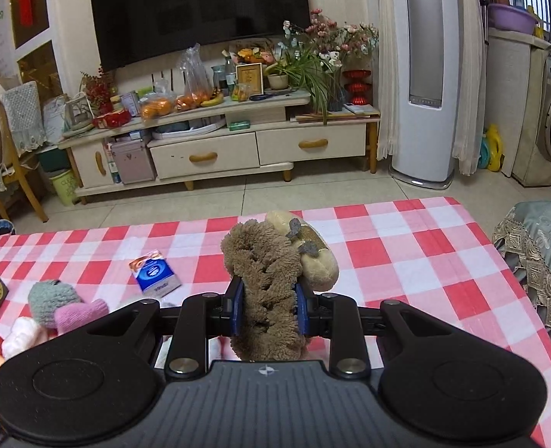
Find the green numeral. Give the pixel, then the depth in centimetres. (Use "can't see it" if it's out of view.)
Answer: can't see it
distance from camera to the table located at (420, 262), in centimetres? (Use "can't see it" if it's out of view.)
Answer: about 33.3 centimetres
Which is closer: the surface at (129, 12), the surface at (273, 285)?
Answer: the surface at (273, 285)
